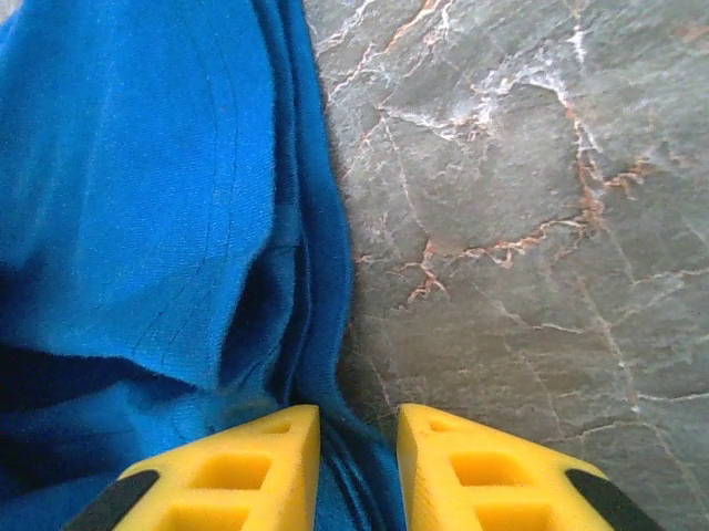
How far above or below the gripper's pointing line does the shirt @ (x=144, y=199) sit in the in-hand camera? up 41 millimetres
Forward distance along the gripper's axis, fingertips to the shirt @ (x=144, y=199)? 30 millimetres
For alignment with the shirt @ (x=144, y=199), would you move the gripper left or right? left
